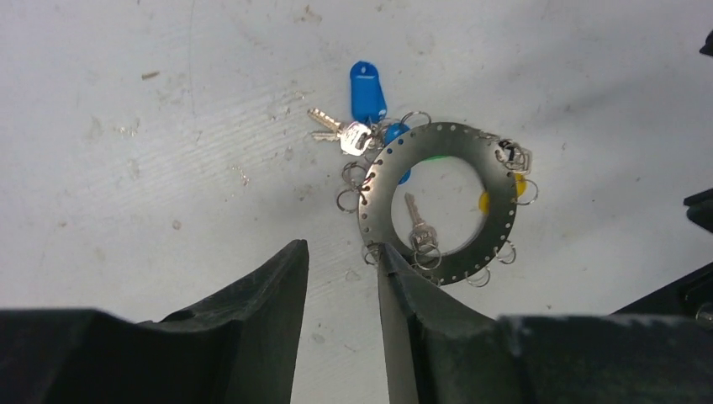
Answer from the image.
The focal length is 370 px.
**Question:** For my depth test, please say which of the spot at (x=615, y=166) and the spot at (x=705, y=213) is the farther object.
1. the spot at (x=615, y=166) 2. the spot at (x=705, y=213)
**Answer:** 1. the spot at (x=615, y=166)

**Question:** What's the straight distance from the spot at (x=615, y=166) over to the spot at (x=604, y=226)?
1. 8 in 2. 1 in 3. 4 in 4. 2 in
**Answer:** 4. 2 in

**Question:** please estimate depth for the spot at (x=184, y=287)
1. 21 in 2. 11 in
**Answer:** 2. 11 in

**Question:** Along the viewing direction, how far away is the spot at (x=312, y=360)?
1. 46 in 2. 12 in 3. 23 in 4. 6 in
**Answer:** 2. 12 in

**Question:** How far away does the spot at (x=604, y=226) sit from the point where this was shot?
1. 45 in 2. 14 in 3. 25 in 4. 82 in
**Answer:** 2. 14 in

